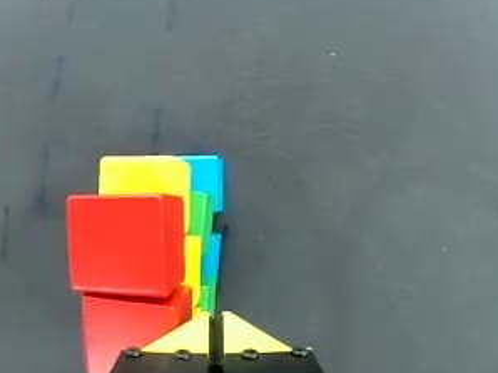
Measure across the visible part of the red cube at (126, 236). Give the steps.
True size ≈ 3.0 cm
Opposite edges: (126, 196), (126, 295)
Size in the image = 295 - 196 = 99 px
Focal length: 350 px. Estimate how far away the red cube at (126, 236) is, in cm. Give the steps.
Distance from the camera = focal length * true size / size in the image = 350 * 3.0 / 99 = 10.6 cm
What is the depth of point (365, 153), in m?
0.207
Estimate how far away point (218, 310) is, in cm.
21.0
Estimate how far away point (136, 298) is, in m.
0.104
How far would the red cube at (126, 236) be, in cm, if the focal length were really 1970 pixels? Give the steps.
Distance from the camera = focal length * true size / size in the image = 1970 * 3.0 / 99 = 59.7 cm
